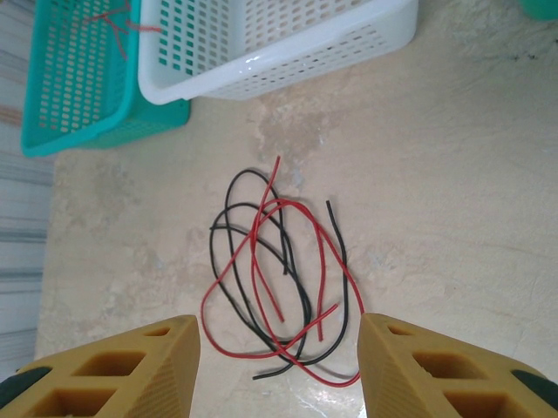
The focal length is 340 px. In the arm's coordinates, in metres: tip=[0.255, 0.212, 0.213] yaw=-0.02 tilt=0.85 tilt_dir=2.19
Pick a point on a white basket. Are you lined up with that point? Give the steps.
White basket: pixel (297, 50)
Going straight down, the gripper lands at: (431, 292)
Gap right in the picture: about -0.049 m
Gap up in the picture: about 0.157 m
Picture right, in the arm's axes = (cos(yaw), sin(yaw)) = (cos(-0.02), sin(-0.02)) = (1.000, -0.020)
Picture up, in the arm's axes = (-sin(yaw), cos(yaw)) = (0.020, 1.000)
Move = gap right * picture right + gap up * picture up = -0.049 * (1.000, -0.020) + 0.157 * (0.020, 1.000) = (-0.046, 0.158) m
Target = tip + move = (0.255, 0.212) + (-0.046, 0.158) = (0.209, 0.370) m
Length of the move = sqrt((-0.046)^2 + 0.158^2) = 0.165 m
Lined up (within 0.02 m)? 0.165 >= 0.02, so no
